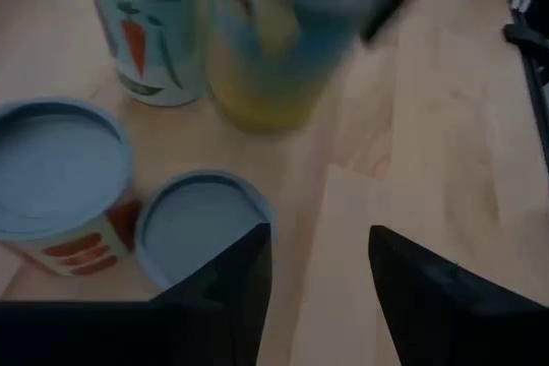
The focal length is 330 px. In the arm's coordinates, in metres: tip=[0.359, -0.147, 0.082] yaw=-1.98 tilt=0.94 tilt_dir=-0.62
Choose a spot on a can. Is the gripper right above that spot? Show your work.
Can: at (54, 203)
Where the gripper would land: (271, 302)
Offset right in the image ≈ -0.099 m
Offset up in the image ≈ 0.020 m
Image right, in the arm's axes = (cos(yaw), sin(yaw)) = (cos(-1.98), sin(-1.98)) = (-0.398, -0.917)
Image up, in the arm's axes = (-sin(yaw), cos(yaw)) = (0.917, -0.398)
Move = offset right × image right + offset up × image up = -0.099 × (-0.398, -0.917) + 0.020 × (0.917, -0.398) = (0.058, 0.083) m
New position = tip + move = (0.359, -0.147) + (0.058, 0.083) = (0.417, -0.064) m
Distance to move = √(0.058² + 0.083²) = 0.101 m
Lined up (within 0.02 m)? 0.101 ≥ 0.02, so no
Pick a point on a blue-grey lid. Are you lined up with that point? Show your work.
Blue-grey lid: at (207, 207)
Where the gripper would land: (271, 302)
Offset right in the image ≈ -0.041 m
Offset up in the image ≈ 0.039 m
Image right, in the arm's axes = (cos(yaw), sin(yaw)) = (cos(-1.98), sin(-1.98)) = (-0.398, -0.917)
Image up, in the arm's axes = (-sin(yaw), cos(yaw)) = (0.917, -0.398)
Move = offset right × image right + offset up × image up = -0.041 × (-0.398, -0.917) + 0.039 × (0.917, -0.398) = (0.052, 0.022) m
New position = tip + move = (0.359, -0.147) + (0.052, 0.022) = (0.411, -0.125) m
Distance to move = √(0.052² + 0.022²) = 0.056 m
Lined up (within 0.02 m)? 0.056 ≥ 0.02, so no
